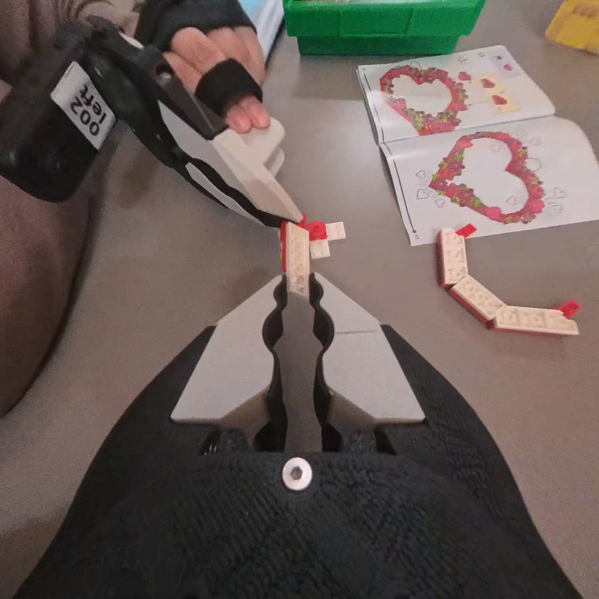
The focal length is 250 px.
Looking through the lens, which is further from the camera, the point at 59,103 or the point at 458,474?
the point at 59,103

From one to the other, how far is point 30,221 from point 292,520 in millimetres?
271

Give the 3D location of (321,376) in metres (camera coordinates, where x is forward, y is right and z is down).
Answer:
(0.075, 0.007, 0.023)

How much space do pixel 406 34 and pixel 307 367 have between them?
14.49 inches

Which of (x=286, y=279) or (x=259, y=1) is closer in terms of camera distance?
(x=286, y=279)

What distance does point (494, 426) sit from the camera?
159 mm

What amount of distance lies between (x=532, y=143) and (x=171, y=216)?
0.346 meters

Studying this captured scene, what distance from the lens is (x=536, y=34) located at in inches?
11.69

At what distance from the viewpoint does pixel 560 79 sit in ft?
0.873

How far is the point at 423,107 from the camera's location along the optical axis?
0.268m

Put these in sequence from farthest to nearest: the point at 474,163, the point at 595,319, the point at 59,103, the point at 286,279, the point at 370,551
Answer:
1. the point at 474,163
2. the point at 595,319
3. the point at 59,103
4. the point at 286,279
5. the point at 370,551

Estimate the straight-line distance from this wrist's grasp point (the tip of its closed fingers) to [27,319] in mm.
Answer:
205

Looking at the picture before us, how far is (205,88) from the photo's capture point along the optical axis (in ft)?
0.483

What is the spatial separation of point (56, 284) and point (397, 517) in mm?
274

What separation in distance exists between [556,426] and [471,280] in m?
0.103

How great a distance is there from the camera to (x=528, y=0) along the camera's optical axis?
323mm

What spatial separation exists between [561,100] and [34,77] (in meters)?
0.440

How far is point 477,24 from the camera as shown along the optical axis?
12.41 inches

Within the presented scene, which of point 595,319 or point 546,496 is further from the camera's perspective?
point 595,319

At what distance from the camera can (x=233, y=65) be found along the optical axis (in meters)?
0.150

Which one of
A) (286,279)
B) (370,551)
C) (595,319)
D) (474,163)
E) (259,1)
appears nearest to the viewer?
(370,551)

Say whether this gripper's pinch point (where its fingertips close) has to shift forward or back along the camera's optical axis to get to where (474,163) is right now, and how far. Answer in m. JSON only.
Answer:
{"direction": "forward", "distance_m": 0.077}

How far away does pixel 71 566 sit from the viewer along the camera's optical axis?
0.041 meters

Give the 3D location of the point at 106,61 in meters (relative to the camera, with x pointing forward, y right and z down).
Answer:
(0.142, -0.109, -0.134)

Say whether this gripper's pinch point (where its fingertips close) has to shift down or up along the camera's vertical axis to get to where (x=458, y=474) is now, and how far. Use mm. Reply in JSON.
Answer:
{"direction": "down", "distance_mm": 51}

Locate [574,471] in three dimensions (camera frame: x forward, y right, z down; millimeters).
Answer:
(147, 161, 101)

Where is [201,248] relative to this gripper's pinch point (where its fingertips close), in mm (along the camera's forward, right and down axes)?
(80, -91, -33)
